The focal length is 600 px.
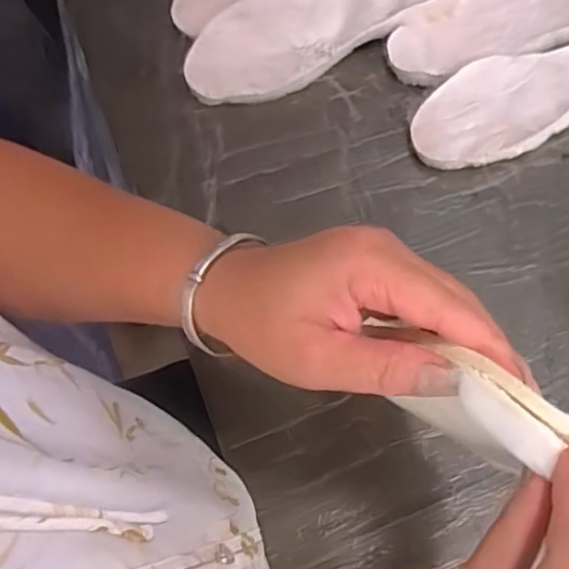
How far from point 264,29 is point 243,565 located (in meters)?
0.497

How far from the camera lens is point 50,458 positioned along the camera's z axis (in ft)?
0.853

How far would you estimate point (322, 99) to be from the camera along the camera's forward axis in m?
0.613

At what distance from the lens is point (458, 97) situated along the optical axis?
56.9 centimetres

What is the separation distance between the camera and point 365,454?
0.431m

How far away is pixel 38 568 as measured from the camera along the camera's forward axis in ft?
0.782

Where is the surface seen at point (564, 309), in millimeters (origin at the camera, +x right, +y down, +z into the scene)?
(231, 21, 467)

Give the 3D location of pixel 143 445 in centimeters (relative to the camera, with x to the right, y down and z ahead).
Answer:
(-7.3, 8.9, 33.1)

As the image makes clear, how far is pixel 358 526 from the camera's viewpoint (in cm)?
40.5

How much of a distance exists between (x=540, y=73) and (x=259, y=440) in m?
0.429

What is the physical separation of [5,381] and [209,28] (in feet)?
1.515

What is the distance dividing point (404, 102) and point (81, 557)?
1.611 feet

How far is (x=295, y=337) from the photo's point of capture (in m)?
0.239

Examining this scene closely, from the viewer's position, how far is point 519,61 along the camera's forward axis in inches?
23.05

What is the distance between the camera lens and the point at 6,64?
3.519 feet

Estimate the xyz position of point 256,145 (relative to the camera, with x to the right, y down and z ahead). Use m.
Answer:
(-0.018, -0.119, 0.590)

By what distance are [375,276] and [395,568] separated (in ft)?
0.839
